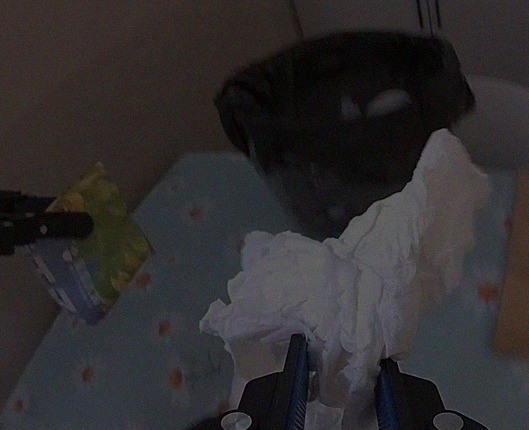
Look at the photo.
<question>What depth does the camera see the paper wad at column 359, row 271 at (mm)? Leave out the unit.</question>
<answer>110</answer>
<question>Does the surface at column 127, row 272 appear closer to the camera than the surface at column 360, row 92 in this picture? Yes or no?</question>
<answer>yes</answer>
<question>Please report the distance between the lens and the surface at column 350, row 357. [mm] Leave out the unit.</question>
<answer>101</answer>
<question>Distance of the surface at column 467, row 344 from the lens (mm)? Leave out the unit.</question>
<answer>316</answer>
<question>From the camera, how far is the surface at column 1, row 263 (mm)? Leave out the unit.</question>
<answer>510</answer>
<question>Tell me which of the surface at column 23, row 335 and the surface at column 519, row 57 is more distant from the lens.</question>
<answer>surface at column 519, row 57</answer>
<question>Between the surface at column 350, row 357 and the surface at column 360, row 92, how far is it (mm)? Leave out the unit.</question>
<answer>475</answer>
